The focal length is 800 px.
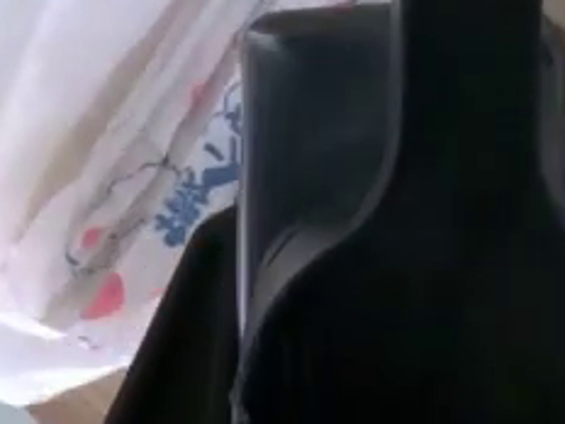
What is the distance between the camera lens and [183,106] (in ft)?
1.318

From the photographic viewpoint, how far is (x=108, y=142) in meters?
0.415

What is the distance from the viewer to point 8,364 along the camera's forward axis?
0.325m

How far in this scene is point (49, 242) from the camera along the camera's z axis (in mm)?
409

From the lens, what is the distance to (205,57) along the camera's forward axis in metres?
0.399

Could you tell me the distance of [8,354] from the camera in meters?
0.333

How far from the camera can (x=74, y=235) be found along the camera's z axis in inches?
16.03

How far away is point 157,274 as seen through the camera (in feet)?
1.266

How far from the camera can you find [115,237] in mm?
401
